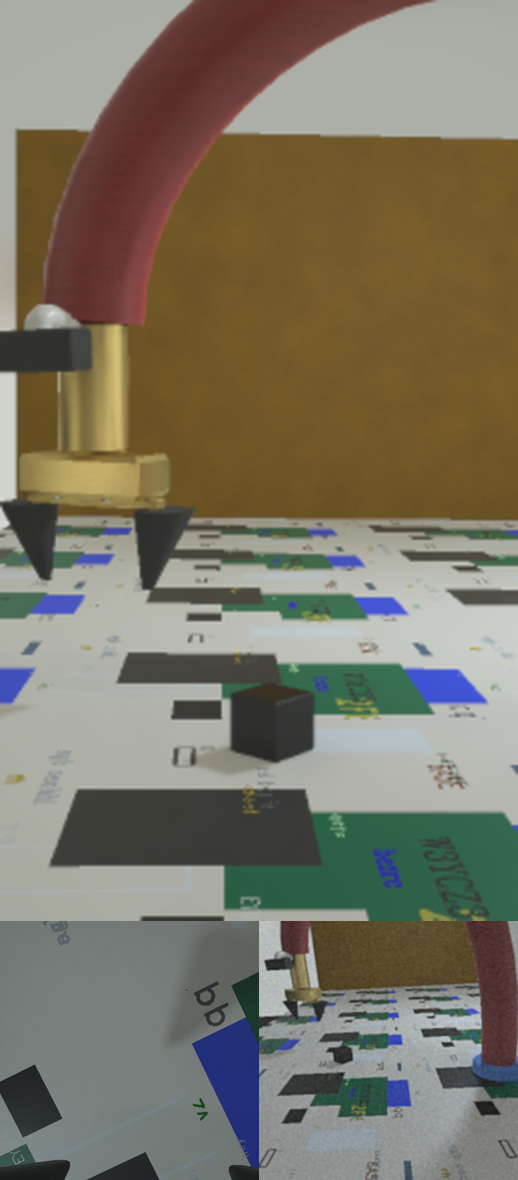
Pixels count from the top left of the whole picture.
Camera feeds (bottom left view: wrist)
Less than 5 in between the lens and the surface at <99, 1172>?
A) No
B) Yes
A) No

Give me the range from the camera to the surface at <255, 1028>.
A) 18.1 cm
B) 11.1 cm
A) 18.1 cm

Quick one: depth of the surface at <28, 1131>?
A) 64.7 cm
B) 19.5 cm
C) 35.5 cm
B) 19.5 cm

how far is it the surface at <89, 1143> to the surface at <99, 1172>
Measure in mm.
19 mm.

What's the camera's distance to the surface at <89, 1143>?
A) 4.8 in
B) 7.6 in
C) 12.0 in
B) 7.6 in

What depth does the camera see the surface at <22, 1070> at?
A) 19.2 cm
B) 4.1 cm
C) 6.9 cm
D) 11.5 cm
A) 19.2 cm

